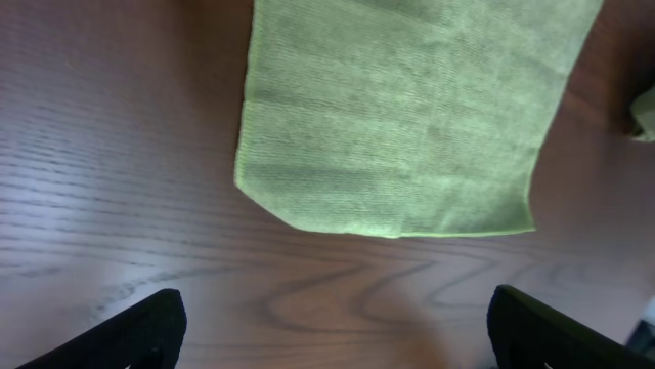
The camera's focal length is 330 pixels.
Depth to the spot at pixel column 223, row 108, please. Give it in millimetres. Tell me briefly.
Estimated at 198mm.
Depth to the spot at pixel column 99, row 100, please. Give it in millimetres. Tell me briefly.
Estimated at 169mm.
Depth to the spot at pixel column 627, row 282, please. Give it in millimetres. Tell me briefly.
Estimated at 624mm.
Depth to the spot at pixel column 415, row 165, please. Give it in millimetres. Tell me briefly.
Estimated at 273mm.
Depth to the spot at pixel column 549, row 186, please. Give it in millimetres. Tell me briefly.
Estimated at 384mm.
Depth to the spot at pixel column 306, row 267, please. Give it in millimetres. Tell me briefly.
Estimated at 270mm.
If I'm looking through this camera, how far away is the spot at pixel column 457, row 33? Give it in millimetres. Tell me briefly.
250mm from the camera.
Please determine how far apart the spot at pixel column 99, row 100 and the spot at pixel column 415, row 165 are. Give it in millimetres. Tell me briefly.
Around 216mm.
